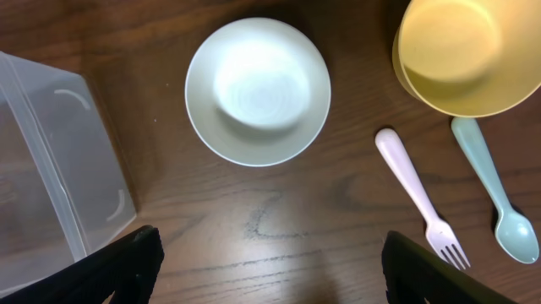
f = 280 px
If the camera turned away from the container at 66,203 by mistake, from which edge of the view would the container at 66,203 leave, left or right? Left.
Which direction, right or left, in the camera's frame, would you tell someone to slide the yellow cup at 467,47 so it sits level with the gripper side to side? Left.
